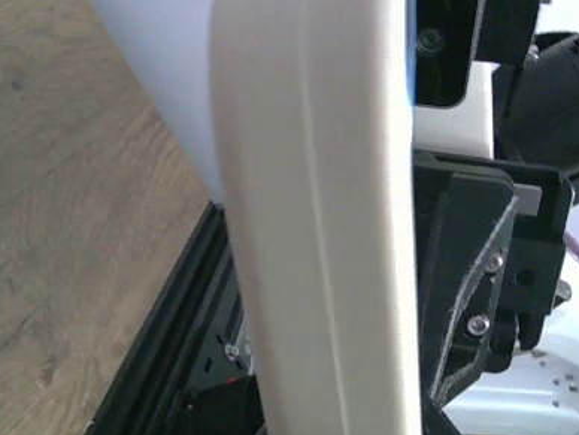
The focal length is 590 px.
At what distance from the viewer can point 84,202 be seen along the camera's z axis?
0.468 m

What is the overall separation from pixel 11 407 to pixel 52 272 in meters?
0.096

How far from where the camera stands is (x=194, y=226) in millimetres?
604

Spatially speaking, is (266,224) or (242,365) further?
(242,365)

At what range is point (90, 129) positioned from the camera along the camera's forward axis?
0.508 meters

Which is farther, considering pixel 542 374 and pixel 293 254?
pixel 542 374

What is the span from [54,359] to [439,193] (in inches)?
12.23

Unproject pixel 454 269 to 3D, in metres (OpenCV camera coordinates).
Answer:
(0.041, 0.013, 0.142)

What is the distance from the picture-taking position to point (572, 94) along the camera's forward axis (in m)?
0.229

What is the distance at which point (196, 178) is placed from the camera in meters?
0.644

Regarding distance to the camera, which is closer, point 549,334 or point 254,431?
point 549,334

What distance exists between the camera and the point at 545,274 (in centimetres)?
19.4

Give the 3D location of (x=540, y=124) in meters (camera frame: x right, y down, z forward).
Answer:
(0.105, -0.039, 0.235)

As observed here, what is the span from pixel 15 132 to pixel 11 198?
5.3 centimetres

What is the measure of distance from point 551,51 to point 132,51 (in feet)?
1.655

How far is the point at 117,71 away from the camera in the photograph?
1.891 feet

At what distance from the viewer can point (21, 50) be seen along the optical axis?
46.6 cm
